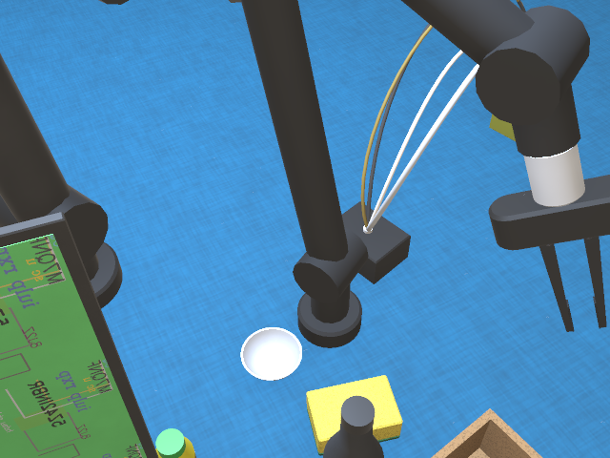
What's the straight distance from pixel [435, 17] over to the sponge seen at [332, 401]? 475 mm.
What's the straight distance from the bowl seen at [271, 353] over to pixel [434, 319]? 233 mm.
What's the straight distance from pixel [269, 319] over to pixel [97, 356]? 459 mm.
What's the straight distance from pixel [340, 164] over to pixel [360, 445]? 632 mm.
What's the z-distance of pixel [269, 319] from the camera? 950 mm.
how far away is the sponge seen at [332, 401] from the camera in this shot 817 mm.
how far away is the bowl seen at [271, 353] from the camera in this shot 907 mm.
